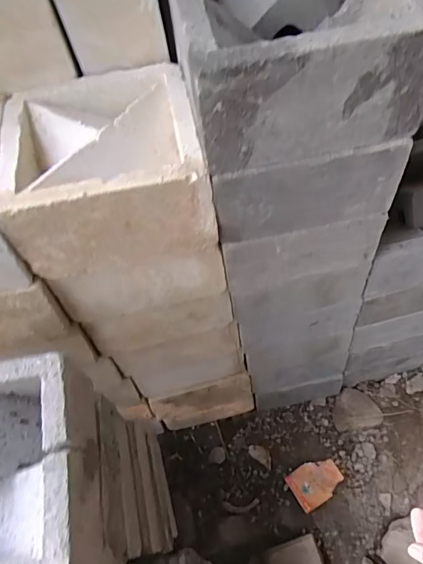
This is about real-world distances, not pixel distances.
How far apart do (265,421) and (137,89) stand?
718mm

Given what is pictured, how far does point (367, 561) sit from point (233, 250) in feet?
2.252

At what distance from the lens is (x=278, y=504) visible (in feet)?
2.823

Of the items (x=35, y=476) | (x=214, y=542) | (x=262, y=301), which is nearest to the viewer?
(x=35, y=476)

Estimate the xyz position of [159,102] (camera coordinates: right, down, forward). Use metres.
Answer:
(-0.055, -0.190, 0.506)

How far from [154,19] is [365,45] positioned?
0.796 feet

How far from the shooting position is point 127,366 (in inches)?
27.78

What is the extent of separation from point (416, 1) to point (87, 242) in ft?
1.146

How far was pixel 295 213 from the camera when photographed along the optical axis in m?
0.477

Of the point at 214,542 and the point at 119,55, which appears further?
the point at 214,542

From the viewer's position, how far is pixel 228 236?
19.29 inches

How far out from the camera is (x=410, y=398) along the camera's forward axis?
38.11 inches

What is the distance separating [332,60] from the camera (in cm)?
35.0

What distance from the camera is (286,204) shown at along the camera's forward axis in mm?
463

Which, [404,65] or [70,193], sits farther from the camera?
[70,193]

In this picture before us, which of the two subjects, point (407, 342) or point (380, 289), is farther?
point (407, 342)

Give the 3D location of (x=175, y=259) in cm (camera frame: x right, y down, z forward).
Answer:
(-3.9, -2.3, 49.6)

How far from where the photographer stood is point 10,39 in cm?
48.8

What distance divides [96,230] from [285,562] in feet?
2.347

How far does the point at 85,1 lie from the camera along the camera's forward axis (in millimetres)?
471

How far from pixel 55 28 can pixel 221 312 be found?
0.372 meters

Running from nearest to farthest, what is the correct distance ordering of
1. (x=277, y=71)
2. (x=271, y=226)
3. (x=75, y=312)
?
(x=277, y=71) < (x=271, y=226) < (x=75, y=312)

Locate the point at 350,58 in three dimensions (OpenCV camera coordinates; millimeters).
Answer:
(107, -168, 351)
